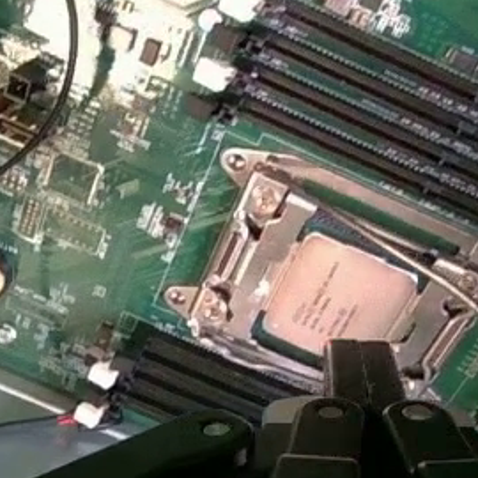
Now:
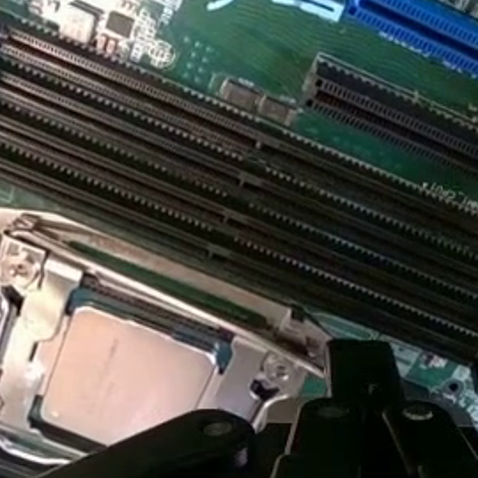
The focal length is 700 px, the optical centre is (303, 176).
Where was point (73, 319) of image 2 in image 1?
[302, 245]
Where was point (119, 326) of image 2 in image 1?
[341, 251]
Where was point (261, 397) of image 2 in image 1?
[449, 314]
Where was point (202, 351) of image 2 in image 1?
[408, 273]
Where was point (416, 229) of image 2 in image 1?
out of view
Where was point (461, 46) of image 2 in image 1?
out of view
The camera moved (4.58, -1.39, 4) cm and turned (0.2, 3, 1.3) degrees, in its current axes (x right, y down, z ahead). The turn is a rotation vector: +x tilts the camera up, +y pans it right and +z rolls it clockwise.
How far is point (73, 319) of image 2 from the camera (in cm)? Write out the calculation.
Match in image 1: (302, 245)
Lens distortion: small
With the camera's turn undone = (302, 245) rotated by (-0.2, -3, -1.3) degrees = (267, 248)
Shift in x = 267 − 73 = 194 px
Pixels from centre = 267 − 303 = -36 px
Depth = (focal length × move right − pixels from centre × move ahead) ÷ shift = (700 × 4.58 − (-36) × 4) ÷ 194 = (3206 − (-144)) ÷ 194 = 3350 ÷ 194 = 17.3 cm
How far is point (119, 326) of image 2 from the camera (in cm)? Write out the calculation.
Match in image 1: (341, 251)
Lens distortion: small
With the camera's turn undone = (341, 251) rotated by (-0.2, -3, -1.3) degrees = (306, 253)
Shift in x = 306 − 119 = 187 px
Pixels from centre = 306 − 303 = 3 px
Depth = (focal length × move right − pixels from centre × move ahead) ÷ shift = (700 × 4.58 − 3 × 4) ÷ 187 = (3206 − 12) ÷ 187 = 3194 ÷ 187 = 17.1 cm
